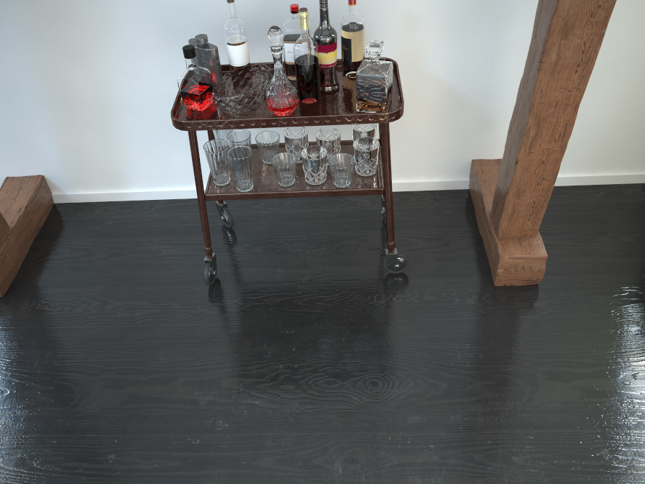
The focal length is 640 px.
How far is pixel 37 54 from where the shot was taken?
2490 millimetres

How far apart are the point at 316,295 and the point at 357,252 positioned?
0.29 meters

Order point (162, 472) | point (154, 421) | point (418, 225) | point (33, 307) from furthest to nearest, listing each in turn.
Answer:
point (418, 225) → point (33, 307) → point (154, 421) → point (162, 472)

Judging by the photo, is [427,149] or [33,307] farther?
[427,149]

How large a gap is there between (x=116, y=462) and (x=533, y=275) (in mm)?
1591

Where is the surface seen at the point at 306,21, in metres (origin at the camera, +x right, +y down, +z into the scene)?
(-0.05, -0.68, 1.97)

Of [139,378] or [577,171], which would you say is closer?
[139,378]

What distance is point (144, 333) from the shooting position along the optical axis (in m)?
2.35

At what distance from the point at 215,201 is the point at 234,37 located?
81cm

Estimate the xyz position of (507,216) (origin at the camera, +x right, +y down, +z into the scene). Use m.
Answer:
(0.67, -0.09, 2.33)

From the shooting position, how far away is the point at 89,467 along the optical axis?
195 cm

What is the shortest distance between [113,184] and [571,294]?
201 cm

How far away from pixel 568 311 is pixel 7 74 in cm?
236

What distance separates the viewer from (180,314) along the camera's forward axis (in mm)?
2407

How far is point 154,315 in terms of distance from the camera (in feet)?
7.91

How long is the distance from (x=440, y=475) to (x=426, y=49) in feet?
5.05

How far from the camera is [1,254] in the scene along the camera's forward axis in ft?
8.22

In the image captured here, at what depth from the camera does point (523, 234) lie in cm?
241

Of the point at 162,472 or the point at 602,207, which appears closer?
the point at 162,472

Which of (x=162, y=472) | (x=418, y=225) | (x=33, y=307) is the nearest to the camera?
(x=162, y=472)

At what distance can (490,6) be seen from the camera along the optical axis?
2.35m

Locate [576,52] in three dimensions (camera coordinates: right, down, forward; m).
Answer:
(0.70, -0.53, 1.79)

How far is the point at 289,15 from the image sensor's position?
2.38m
